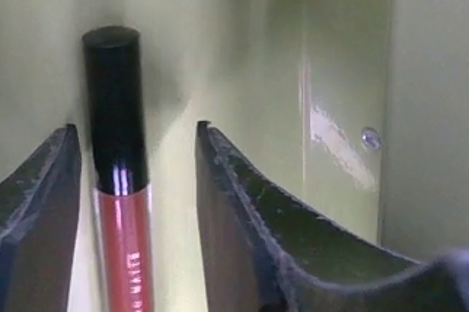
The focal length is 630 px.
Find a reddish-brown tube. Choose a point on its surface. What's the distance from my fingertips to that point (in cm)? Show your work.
Where the fingertips would meet: pixel (135, 140), depth: about 15.0 cm
Reddish-brown tube: pixel (108, 44), depth: about 13.8 cm
Ahead = object depth - fingertip depth = 13.8 - 15.0 = -1.2 cm
Right of the fingertips: about -0.6 cm
Down from the fingertips: about -2.2 cm
Distance = sqrt(ahead^2 + right^2 + down^2) = sqrt((-1.2)^2 + (-0.6)^2 + (-2.2)^2) = 2.6 cm
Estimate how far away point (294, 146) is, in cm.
17.9
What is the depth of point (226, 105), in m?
0.167
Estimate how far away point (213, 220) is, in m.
0.115
